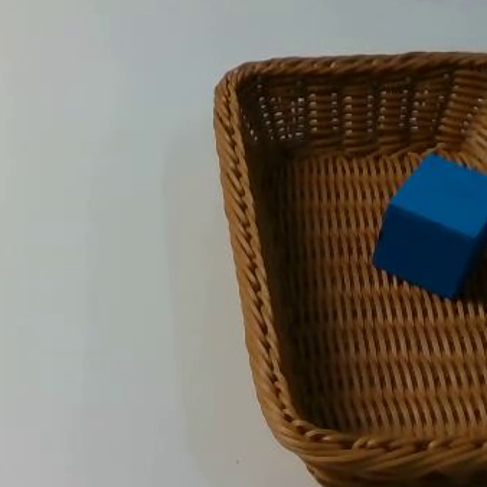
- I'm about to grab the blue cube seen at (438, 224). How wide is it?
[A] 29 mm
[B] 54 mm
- [B] 54 mm
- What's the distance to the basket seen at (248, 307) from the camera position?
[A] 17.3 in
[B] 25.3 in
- [A] 17.3 in
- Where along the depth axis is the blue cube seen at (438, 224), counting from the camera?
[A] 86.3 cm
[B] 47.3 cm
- [B] 47.3 cm
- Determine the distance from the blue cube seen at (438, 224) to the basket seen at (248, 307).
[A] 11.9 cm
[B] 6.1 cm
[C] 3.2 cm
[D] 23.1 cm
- [A] 11.9 cm
